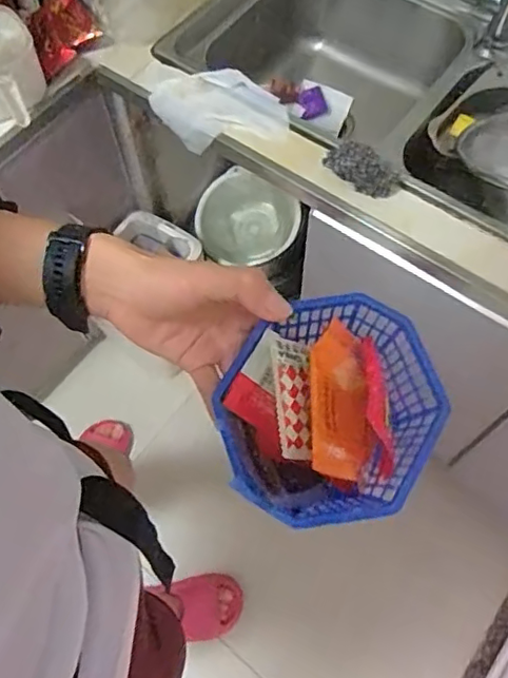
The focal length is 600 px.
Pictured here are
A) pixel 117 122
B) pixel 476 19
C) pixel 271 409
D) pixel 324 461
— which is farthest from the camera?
pixel 117 122

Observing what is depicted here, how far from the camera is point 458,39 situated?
103.5 cm

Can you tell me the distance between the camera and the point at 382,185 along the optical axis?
80.1 centimetres

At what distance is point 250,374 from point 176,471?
1.21m

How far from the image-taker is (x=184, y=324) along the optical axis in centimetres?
38.7

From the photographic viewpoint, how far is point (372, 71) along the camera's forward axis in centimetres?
116.6

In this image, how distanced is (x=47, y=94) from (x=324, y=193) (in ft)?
1.53

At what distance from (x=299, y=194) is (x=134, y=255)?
530mm

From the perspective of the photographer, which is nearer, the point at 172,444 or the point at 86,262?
the point at 86,262

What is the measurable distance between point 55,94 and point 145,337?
0.70 meters

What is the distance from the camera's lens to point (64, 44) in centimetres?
92.6

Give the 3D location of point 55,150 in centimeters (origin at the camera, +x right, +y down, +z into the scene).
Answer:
(-43.1, -40.9, 125.8)

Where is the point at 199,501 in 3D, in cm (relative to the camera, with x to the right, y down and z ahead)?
(-13.3, 39.3, 146.8)

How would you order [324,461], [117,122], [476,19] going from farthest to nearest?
[117,122] → [476,19] → [324,461]

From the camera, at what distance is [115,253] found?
363mm

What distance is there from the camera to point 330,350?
12.58 inches

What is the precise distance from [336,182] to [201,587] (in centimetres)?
90.8

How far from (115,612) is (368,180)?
1.973 ft

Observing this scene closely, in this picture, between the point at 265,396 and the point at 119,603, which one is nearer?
the point at 265,396

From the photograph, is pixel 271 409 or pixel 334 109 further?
pixel 334 109

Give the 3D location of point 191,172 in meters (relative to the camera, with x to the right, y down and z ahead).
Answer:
(-0.152, -0.404, 1.425)

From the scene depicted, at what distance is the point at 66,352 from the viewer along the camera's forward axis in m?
1.48

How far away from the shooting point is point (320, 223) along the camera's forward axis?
895mm
